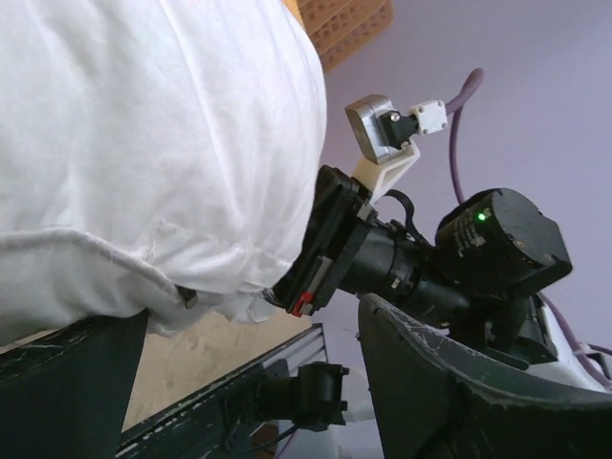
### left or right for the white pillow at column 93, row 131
Left

